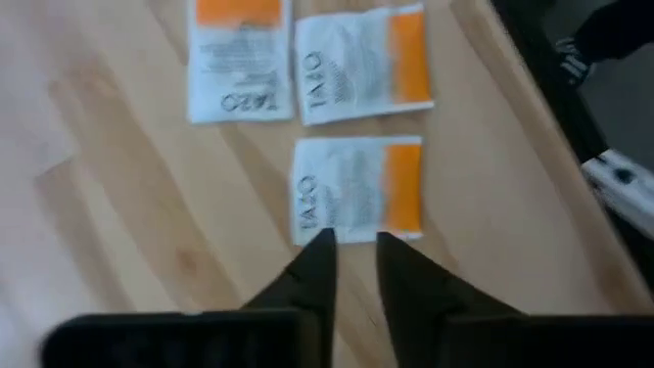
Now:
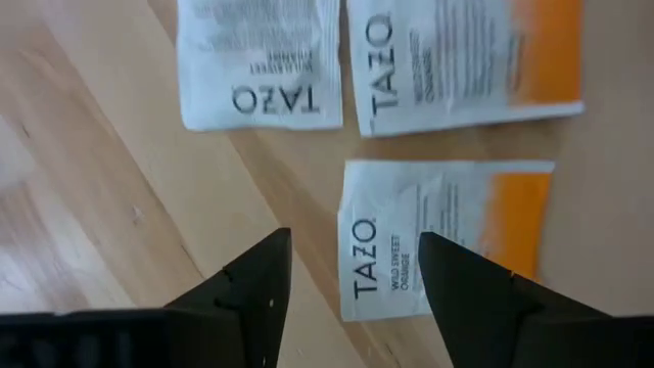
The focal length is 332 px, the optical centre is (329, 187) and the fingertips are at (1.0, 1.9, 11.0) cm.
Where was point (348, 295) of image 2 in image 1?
[297, 231]
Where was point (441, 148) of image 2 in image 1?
[353, 130]
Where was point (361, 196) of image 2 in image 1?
[305, 162]
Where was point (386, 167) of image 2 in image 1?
[320, 142]
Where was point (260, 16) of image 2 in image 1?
[241, 52]
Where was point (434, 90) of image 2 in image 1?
[346, 95]
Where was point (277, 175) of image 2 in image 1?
[249, 151]
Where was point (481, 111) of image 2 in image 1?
[376, 107]
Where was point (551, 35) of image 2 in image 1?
[411, 62]
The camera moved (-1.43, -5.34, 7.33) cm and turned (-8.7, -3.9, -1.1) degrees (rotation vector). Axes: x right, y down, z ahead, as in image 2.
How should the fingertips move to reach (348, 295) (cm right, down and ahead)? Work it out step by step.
Same point in image 1: (297, 231)
Lens distortion: small
Without the rotation = (297, 231) rotated by (8.7, 3.9, 1.1) degrees = (320, 180)
Shift in y = 180 - 295 = -115 px
Pixels from centre = 180 - 187 = -7 px
Depth = (focal length * move down - pixels from centre * move ahead) / shift = (332 * (-5.34) - (-7) * 7.33) / (-115) = (-1772.88 - (-51.31)) / (-115) = -1721.57 / (-115) = 15.0 cm
Right of the camera = (x - centre x) * depth / focal length = (348 - 329) * 15.0 / 332 = 0.9 cm
Down from the camera = (y - centre y) * depth / focal length = (295 - 187) * 15.0 / 332 = 4.9 cm
Offset = (right, down, depth) - fingertips = (0.9, 4.9, 15.0) - (1.0, 1.9, 11.0) = (-0.1, 3.0, 4.0) cm
Would closing now pinch that exact spot? no
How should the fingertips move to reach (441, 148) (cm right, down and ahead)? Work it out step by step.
Same point in image 1: (353, 130)
Lens distortion: small
Without the rotation = (353, 130) rotated by (8.7, 3.9, 1.1) degrees = (379, 76)
Shift in y = 76 - 148 = -72 px
Pixels from centre = 76 - 187 = -111 px
Depth = (focal length * move down - pixels from centre * move ahead) / shift = (332 * (-5.34) - (-111) * 7.33) / (-72) = (-1772.88 - (-813.63)) / (-72) = -959.25 / (-72) = 13.3 cm
Right of the camera = (x - centre x) * depth / focal length = (441 - 329) * 13.3 / 332 = 4.5 cm
Down from the camera = (y - centre y) * depth / focal length = (148 - 187) * 13.3 / 332 = -1.6 cm
Offset = (right, down, depth) - fingertips = (4.5, -1.6, 13.3) - (1.0, 1.9, 11.0) = (3.5, -3.5, 2.3) cm
Would closing now pinch that exact spot? no
